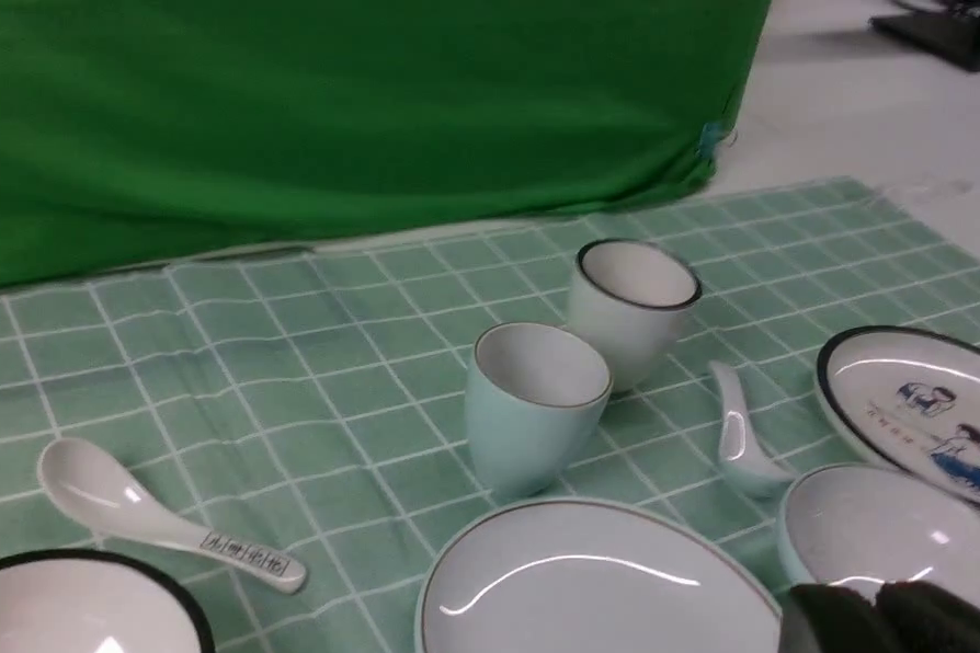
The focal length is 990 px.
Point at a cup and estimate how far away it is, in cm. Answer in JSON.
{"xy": [540, 374], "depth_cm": 52.7}
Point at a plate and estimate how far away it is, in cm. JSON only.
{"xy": [599, 626], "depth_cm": 46.3}
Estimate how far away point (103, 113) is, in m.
0.569
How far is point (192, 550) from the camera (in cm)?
45.6
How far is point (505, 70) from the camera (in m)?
0.700
